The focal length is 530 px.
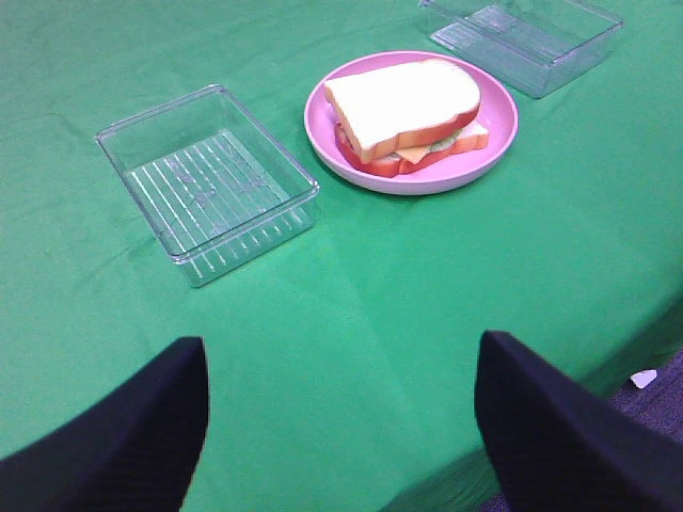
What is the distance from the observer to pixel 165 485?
95 mm

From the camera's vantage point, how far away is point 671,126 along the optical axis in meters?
0.544

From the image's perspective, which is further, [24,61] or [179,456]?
[24,61]

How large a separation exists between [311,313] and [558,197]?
25.2 cm

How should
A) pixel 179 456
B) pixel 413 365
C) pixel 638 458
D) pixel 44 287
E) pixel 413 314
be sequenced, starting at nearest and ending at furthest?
pixel 638 458
pixel 179 456
pixel 413 365
pixel 413 314
pixel 44 287

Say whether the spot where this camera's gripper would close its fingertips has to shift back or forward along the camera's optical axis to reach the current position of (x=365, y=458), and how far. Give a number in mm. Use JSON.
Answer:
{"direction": "forward", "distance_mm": 222}

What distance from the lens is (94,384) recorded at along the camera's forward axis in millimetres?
382

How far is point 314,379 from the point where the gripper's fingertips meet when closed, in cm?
26.8

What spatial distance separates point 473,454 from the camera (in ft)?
1.149

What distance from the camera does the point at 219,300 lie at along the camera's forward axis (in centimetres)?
42.5

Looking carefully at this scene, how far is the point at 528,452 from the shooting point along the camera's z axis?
0.309 feet

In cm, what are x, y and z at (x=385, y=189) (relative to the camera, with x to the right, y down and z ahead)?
(4.2, -4.0, 47.8)

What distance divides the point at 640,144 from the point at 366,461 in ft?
1.348

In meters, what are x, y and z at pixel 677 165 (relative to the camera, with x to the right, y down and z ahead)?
(0.321, -0.064, 0.506)

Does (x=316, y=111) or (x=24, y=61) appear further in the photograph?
(x=24, y=61)

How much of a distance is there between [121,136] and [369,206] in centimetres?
24.8

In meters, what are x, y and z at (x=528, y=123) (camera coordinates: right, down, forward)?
(0.198, -0.115, 0.555)

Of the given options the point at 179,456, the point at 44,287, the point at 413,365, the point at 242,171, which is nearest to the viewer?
the point at 179,456

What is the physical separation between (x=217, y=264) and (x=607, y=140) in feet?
1.314

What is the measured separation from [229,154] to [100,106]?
0.182 m

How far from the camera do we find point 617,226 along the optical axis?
46.1 cm

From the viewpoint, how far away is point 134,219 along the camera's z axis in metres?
0.486

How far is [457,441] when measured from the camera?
0.349 metres

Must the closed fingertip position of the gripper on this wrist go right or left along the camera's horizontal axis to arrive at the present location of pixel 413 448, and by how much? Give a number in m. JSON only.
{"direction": "right", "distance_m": 0.048}

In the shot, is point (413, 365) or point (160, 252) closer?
point (413, 365)

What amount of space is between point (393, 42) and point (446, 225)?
1.017 feet

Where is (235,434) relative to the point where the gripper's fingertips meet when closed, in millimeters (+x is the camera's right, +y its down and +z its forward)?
(-70, 103, 234)
